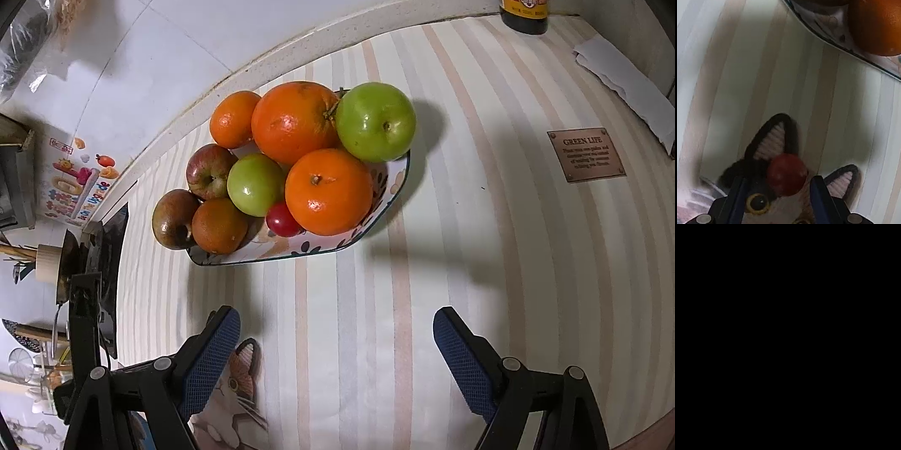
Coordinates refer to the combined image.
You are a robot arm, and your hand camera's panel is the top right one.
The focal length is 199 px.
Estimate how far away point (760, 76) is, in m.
0.128
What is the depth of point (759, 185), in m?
0.127
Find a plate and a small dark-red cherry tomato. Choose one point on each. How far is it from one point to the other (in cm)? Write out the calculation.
Plate: pixel (828, 34), depth: about 11.6 cm
Small dark-red cherry tomato: pixel (786, 174), depth: about 12.6 cm
Difference across the image: about 9.5 cm
Depth difference = 12.6 - 11.6 = 1.0 cm
Total distance = sqrt(difference across the image^2 + depth difference^2) = sqrt(9.5^2 + 1.0^2) = 9.6 cm
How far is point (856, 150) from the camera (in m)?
0.143
